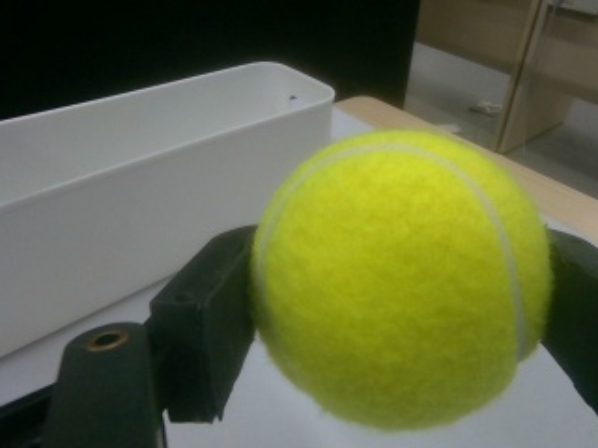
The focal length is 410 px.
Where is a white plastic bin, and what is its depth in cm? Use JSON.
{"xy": [107, 182], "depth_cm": 21.3}
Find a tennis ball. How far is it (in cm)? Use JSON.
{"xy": [400, 273], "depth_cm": 6.8}
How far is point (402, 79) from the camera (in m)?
1.411
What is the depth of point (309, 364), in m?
0.077
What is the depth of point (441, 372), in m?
0.073
